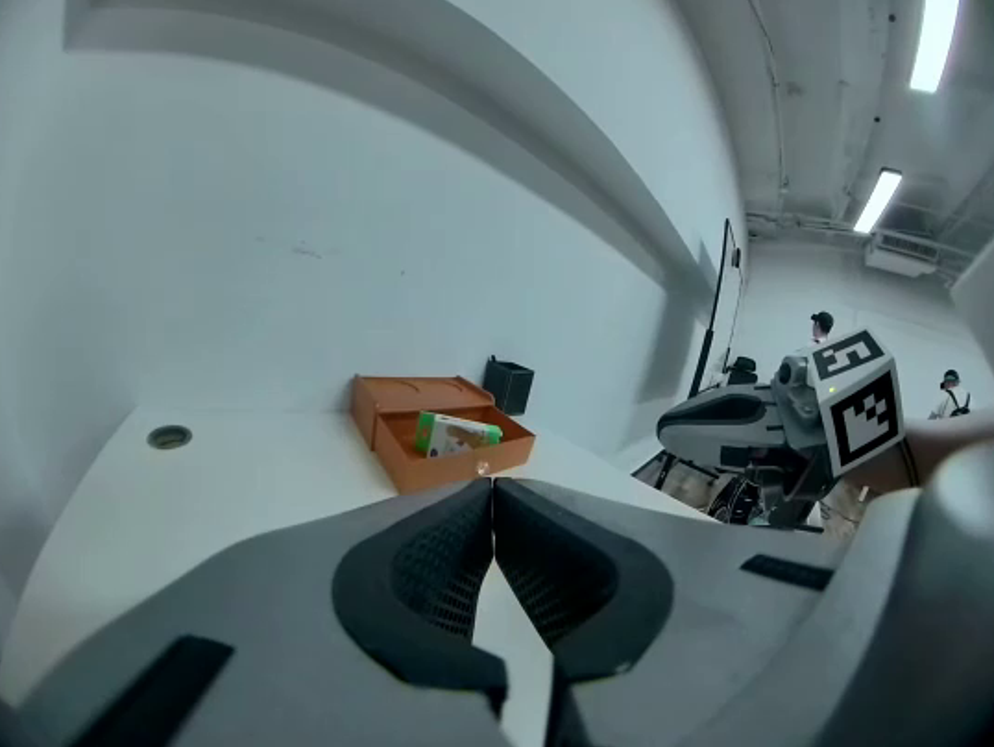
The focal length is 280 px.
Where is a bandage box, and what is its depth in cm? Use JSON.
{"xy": [457, 431], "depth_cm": 54.1}
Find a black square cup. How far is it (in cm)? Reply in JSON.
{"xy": [509, 387], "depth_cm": 85.6}
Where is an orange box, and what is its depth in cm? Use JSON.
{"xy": [394, 409], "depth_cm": 55.1}
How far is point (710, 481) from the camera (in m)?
2.49
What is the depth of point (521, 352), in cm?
102.0
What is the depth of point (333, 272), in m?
0.58
